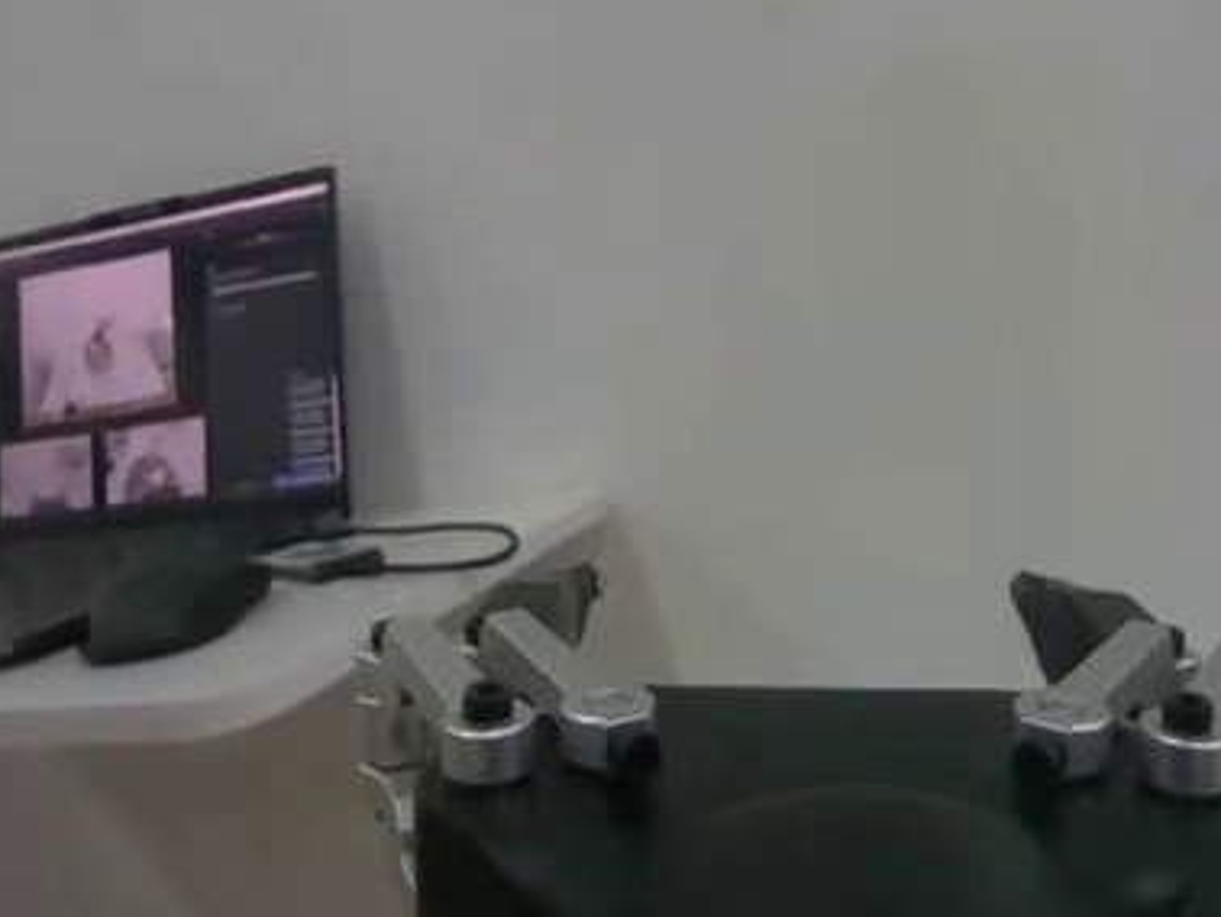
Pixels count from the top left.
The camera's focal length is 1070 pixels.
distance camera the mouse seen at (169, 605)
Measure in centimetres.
47.1 centimetres or so.
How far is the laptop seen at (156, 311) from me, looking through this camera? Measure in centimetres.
I'd estimate 77.4 centimetres.
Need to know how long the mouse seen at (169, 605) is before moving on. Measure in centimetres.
Around 8.8 centimetres long.
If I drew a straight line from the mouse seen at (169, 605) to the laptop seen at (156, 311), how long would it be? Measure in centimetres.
I'd say 37.8 centimetres.
